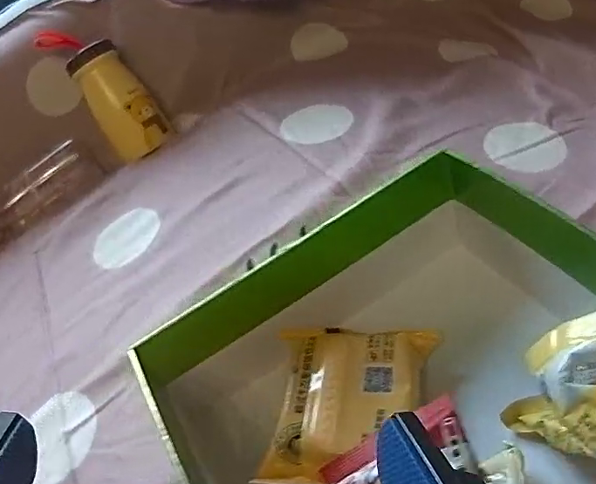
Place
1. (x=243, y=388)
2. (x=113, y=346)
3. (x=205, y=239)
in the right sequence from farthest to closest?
(x=205, y=239) → (x=113, y=346) → (x=243, y=388)

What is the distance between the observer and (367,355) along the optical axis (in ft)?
0.822

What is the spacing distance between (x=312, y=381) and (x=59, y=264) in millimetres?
302

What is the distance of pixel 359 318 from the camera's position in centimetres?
30.6

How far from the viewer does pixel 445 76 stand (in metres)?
0.488

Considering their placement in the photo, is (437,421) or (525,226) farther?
(525,226)

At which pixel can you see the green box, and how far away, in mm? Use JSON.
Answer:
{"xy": [458, 167], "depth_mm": 280}

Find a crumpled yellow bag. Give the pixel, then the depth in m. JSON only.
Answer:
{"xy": [584, 391], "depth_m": 0.183}

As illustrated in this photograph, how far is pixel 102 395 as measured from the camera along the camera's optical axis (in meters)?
0.323

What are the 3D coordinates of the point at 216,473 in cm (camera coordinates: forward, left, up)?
(25.6, 3.9, -11.9)

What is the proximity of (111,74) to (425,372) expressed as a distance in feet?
1.456

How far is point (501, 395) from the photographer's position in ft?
0.802

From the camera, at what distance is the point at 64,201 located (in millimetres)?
526

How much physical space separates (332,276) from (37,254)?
1.064 feet

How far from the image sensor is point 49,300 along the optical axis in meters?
0.415

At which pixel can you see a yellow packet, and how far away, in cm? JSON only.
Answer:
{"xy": [340, 407], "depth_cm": 23.4}

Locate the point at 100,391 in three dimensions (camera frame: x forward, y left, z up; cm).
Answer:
(32.6, 12.8, -9.8)

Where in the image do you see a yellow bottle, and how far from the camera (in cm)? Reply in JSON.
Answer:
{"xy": [120, 107], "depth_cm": 53.2}

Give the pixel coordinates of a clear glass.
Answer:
[37,194]

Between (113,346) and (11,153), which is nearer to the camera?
(113,346)

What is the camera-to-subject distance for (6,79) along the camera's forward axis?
527 millimetres

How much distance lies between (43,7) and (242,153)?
34.0 centimetres
